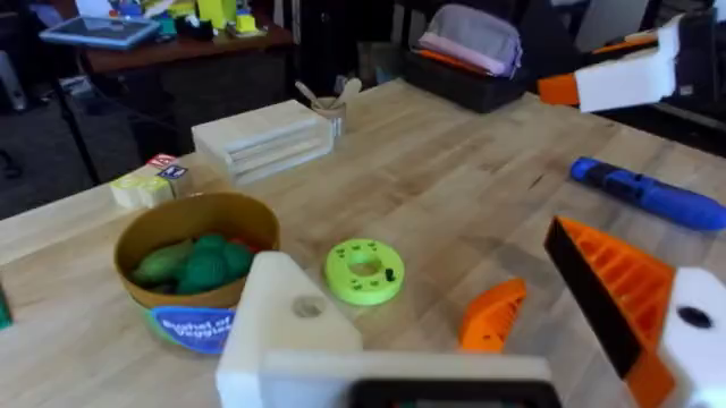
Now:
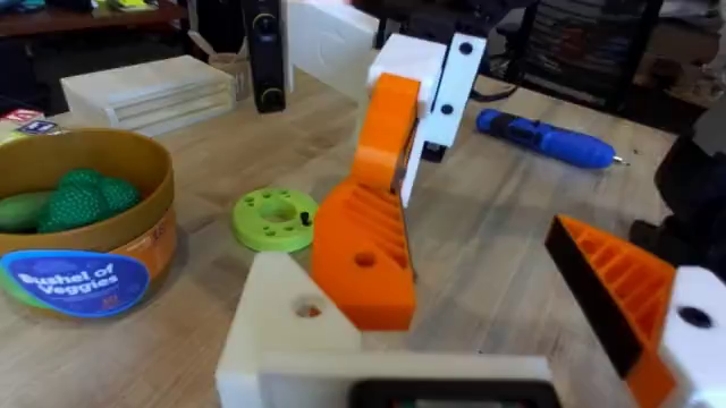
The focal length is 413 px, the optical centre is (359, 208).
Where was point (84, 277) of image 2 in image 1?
[208, 325]
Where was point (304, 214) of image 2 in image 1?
[389, 271]
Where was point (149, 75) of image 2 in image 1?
[261, 121]
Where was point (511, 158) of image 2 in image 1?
[607, 212]
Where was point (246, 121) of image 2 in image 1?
[341, 164]
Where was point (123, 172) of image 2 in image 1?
[238, 226]
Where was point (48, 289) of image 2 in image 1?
[181, 332]
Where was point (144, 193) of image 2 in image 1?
[254, 245]
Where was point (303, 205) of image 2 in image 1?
[388, 260]
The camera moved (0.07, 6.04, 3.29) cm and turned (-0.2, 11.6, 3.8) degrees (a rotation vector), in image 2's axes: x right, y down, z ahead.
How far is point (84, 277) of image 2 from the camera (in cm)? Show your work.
Same point in image 1: (208, 325)
Lens distortion: small
With the camera's turn undone = (208, 325) rotated by (0.2, -11.6, -3.8) degrees = (114, 349)
Parallax in y = 349 - 277 = 72 px
Pixels from centre = 349 - 208 = 141 px
Depth = (focal length · move down - pixels from centre · move ahead) / parallax = (413 · 6.04 - 141 · 3.29) / 72 = (2494.52 - 463.89) / 72 = 2030.63 / 72 = 28.2 cm
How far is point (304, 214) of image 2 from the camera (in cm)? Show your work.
Same point in image 1: (389, 271)
Lens distortion: small
With the camera's turn undone = (389, 271) rotated by (0.2, -11.6, -3.8) degrees = (309, 270)
Parallax in y = 270 - 214 = 56 px
Pixels from centre = 270 - 208 = 62 px
Depth = (focal length · move down - pixels from centre · move ahead) / parallax = (413 · 6.04 - 62 · 3.29) / 56 = (2494.52 - 203.98) / 56 = 2290.54 / 56 = 40.9 cm
